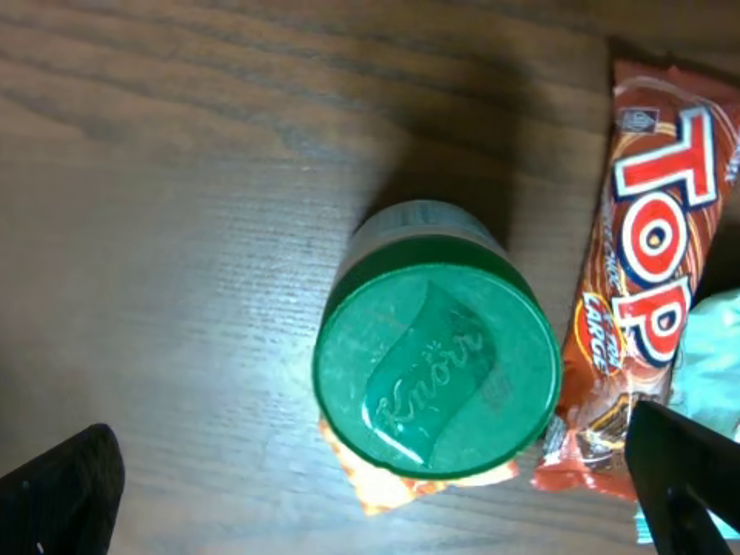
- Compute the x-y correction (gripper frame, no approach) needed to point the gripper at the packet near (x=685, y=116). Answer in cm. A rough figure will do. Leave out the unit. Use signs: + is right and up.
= [11, 5]
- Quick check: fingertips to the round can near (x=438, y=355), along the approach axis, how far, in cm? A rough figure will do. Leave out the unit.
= 4
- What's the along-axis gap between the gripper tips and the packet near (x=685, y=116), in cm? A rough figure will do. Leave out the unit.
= 10
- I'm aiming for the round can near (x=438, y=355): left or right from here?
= right
